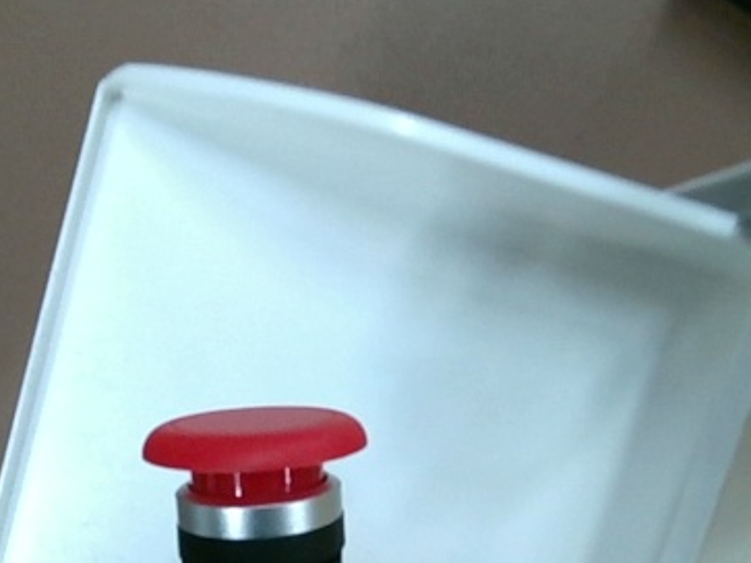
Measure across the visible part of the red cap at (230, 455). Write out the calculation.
Real size ≈ 3.5 cm
Endpoints: (143, 455), (344, 455)
Size in the image = 344 - 143 = 201 px
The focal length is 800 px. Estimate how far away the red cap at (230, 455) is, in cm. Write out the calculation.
Distance from the camera = focal length · real size / size in the image = 800 · 3.5 / 201 = 13.9 cm
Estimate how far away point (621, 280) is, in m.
0.24
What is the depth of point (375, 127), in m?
0.21
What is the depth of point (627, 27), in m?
0.37
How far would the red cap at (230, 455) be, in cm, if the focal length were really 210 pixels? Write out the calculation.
Distance from the camera = focal length · real size / size in the image = 210 · 3.5 / 201 = 3.7 cm
